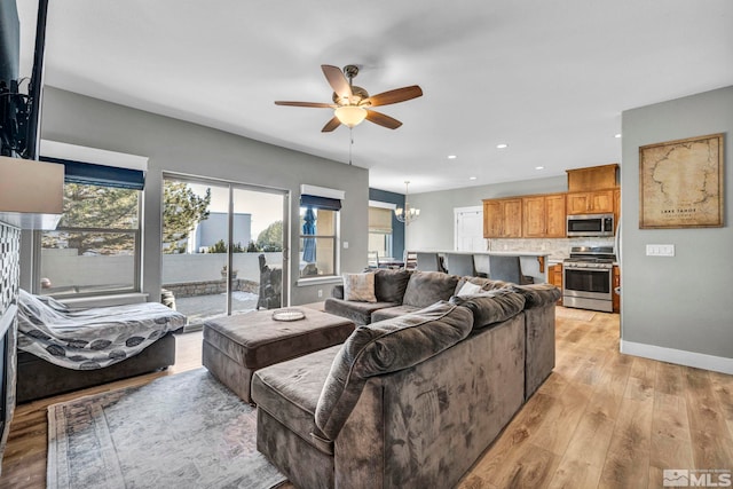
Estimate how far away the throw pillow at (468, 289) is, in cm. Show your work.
Endpoints: (457, 291), (481, 289)
Real size ≈ 24.7 cm
Size in the image = √((481 − 457)² + (291 − 289)²) = 24 px
Focal length ≈ 330 px
Depth = focal length × real size ÷ size in the image = 330 × 24.7 ÷ 24 = 339.6 cm
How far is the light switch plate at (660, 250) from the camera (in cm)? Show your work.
Endpoints: (645, 250), (675, 250)
Real size ≈ 30.1 cm
Size in the image = 675 − 645 = 30 px
Depth = focal length × real size ÷ size in the image = 330 × 30.1 ÷ 30 = 331.1 cm
